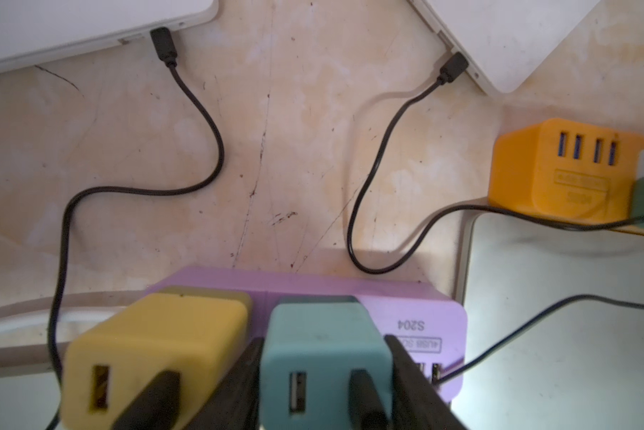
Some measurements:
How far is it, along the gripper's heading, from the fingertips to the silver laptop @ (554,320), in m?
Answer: 0.043 m
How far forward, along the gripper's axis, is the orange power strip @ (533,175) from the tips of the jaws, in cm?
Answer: 6.1 cm
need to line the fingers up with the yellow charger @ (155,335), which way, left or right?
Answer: left
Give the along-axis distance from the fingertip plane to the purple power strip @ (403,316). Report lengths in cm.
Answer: 2.4 cm
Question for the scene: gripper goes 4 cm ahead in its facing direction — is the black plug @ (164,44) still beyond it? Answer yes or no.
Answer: yes
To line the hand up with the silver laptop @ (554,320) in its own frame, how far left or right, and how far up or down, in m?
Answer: right by 0.144 m, down by 0.035 m
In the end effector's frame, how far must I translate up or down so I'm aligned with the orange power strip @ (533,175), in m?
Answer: up by 0.046 m
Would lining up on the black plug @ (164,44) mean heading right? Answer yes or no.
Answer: no
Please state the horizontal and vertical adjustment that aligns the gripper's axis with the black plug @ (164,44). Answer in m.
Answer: left by 0.082 m, up by 0.105 m
